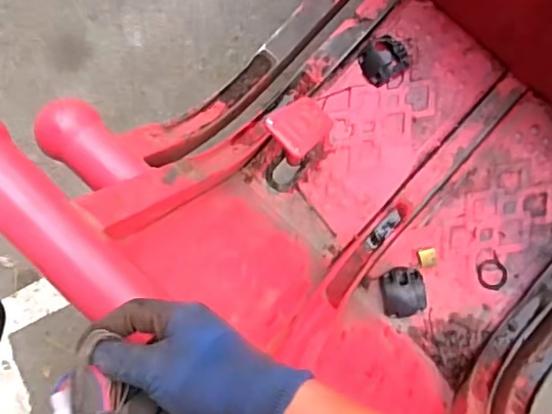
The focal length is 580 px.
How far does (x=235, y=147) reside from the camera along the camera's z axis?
808 mm

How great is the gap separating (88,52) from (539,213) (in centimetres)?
82.6

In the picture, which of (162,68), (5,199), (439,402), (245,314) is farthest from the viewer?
(162,68)

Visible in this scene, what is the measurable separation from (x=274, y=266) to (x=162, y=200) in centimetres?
19.1

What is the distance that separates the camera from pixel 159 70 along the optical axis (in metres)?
1.063

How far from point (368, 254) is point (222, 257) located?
22.4 centimetres

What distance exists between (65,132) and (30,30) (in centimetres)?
57.4

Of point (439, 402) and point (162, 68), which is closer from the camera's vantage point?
point (439, 402)

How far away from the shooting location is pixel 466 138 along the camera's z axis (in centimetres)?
79.1

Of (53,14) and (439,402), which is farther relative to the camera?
(53,14)

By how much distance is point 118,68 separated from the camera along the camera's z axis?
3.528 ft

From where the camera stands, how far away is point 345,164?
2.688ft

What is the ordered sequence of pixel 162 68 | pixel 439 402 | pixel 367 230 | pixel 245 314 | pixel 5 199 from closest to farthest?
1. pixel 5 199
2. pixel 245 314
3. pixel 439 402
4. pixel 367 230
5. pixel 162 68

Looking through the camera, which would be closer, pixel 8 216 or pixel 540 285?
pixel 8 216

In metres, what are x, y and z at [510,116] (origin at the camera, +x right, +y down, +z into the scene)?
(0.330, -0.127, 0.780)

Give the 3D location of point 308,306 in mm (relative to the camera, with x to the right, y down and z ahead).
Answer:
(41, 118, 703)

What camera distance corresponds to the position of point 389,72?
78.0cm

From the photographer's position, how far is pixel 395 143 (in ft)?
2.649

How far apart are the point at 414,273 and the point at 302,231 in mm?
165

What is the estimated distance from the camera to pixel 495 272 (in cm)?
80.7

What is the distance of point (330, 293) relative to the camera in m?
0.739

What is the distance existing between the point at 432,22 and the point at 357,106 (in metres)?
0.161

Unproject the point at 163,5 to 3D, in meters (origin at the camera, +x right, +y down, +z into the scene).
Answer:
(-0.209, -0.375, 1.061)
